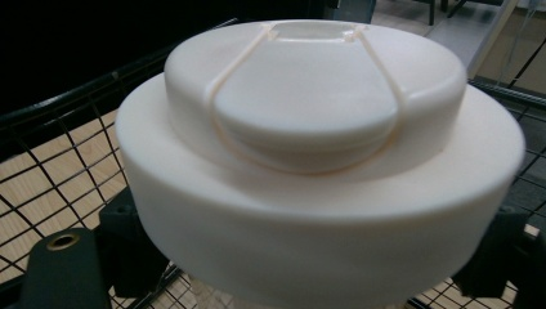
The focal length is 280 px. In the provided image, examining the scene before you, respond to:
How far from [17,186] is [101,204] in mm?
90

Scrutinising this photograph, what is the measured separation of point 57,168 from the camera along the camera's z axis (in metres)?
0.29

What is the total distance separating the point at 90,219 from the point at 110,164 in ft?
0.23

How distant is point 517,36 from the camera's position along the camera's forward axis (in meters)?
1.04

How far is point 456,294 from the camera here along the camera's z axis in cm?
20.4

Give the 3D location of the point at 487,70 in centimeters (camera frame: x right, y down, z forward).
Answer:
(91.1, -36.0, 117.1)

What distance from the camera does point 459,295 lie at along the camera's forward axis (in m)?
0.20

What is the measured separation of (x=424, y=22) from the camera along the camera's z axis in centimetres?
274.9

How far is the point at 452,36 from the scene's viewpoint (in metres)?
2.47

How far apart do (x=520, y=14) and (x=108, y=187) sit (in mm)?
1412

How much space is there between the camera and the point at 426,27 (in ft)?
8.69

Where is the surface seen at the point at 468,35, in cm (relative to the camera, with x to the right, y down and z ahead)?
(178.3, -109.0, 251.7)

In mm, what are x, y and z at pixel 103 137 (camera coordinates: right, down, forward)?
(-197, -21, 325)

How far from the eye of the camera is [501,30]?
1076 millimetres

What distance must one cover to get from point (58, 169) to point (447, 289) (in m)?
0.37

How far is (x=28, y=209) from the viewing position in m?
0.25
